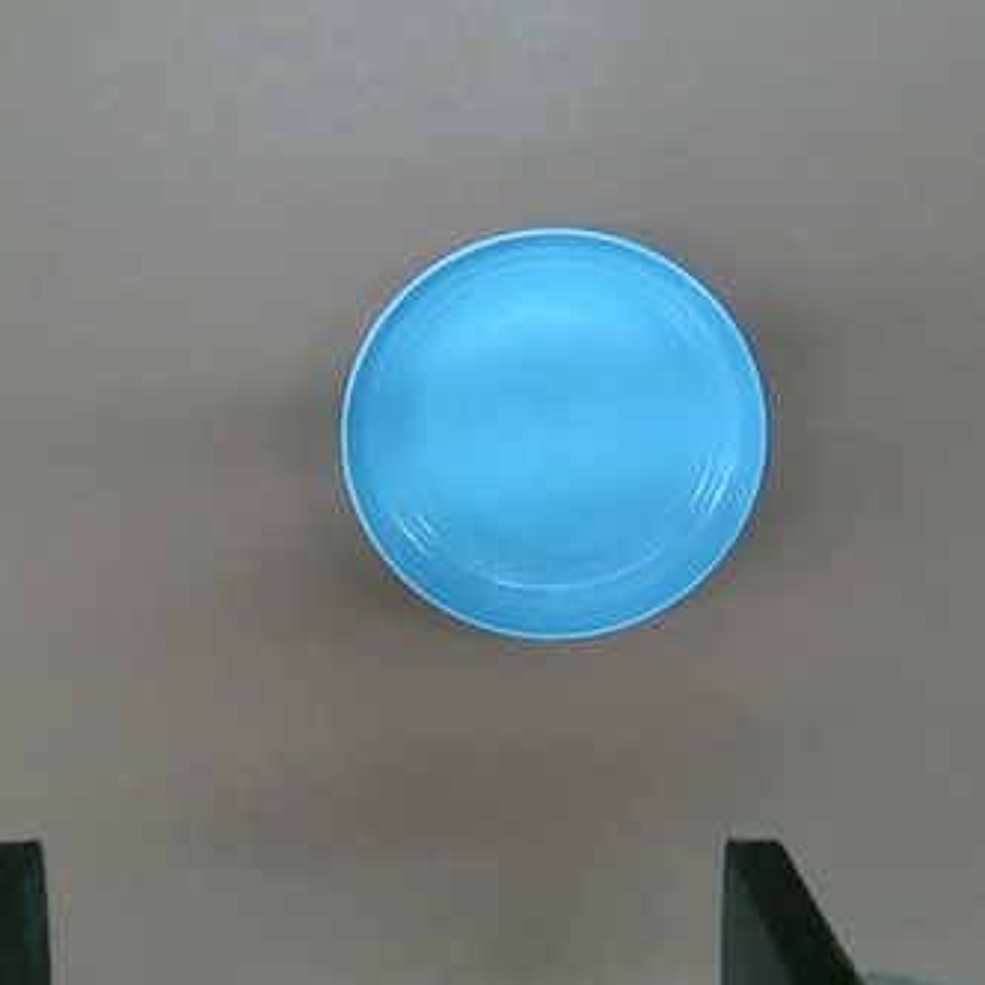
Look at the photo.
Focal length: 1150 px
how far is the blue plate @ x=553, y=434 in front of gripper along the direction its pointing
15.5 inches
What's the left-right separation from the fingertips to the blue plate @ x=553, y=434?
Right by 2.1 inches
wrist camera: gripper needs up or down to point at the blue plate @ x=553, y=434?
Up
